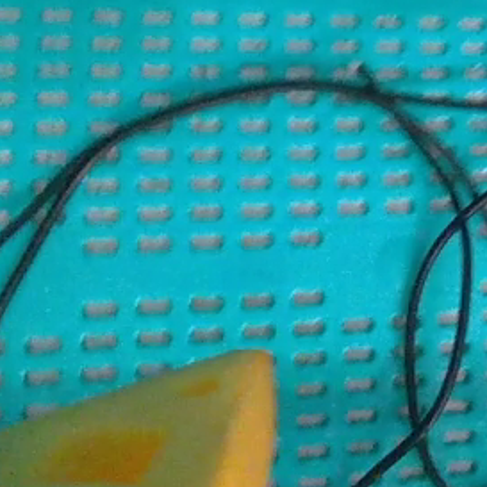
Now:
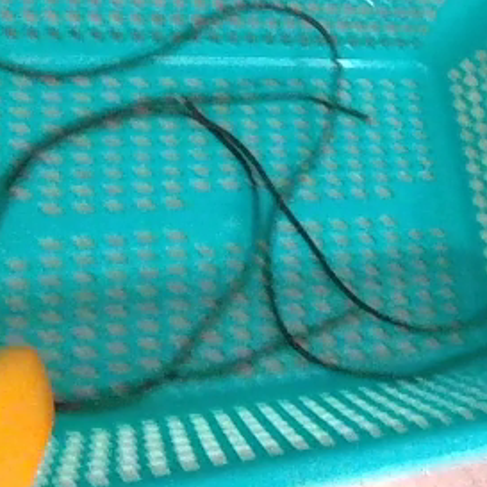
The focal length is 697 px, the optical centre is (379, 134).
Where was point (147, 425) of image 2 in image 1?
out of view
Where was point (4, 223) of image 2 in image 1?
[24, 268]
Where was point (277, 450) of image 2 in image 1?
out of view
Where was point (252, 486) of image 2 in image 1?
out of view
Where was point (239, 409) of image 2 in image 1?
out of view
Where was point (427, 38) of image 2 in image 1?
out of view
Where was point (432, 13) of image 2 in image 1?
out of view
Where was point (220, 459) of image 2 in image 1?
out of view
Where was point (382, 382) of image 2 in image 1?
out of view
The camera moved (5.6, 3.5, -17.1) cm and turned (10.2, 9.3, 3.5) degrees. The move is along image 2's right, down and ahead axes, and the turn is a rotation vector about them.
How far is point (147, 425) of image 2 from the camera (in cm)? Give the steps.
Same point in image 1: out of view, so can't triangulate
Depth by eye ≈ 31.1 cm
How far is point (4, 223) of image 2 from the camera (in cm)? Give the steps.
Same point in image 1: (24, 268)
Lens distortion: small
Without the rotation = (24, 268) rotated by (-10.2, -9.3, -3.5) degrees = (-146, 455)
Shift in y = 455 - 223 = 232 px
Pixels from centre = 455 - 134 = 321 px
Depth = (focal length * move down - pixels from centre * move ahead) / shift = (697 * 3.5 - 321 * (-17.1)) / 232 = (2439.5 - (-5489.1)) / 232 = 7928.6 / 232 = 34.2 cm
